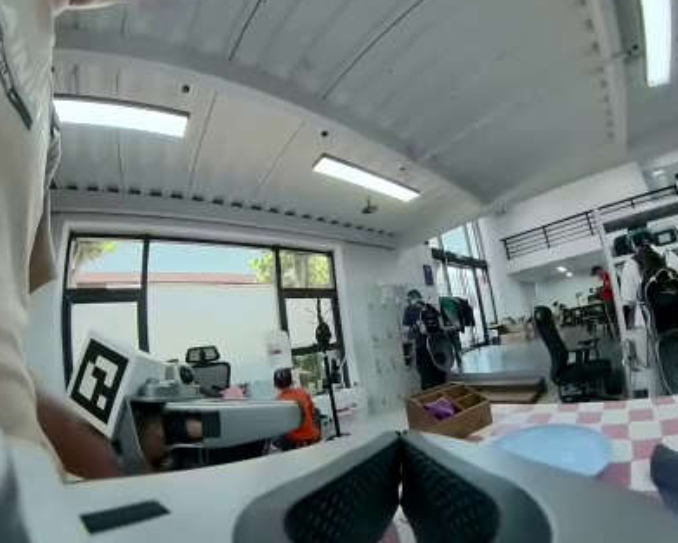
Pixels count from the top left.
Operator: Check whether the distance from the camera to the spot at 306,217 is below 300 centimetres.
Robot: No.
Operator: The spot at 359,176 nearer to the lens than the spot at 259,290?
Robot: Yes.
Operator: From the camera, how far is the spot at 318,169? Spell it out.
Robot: Two hundred twenty-three centimetres.
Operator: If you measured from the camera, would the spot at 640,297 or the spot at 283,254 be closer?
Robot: The spot at 640,297.
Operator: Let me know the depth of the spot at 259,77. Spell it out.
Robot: One hundred sixty-seven centimetres.
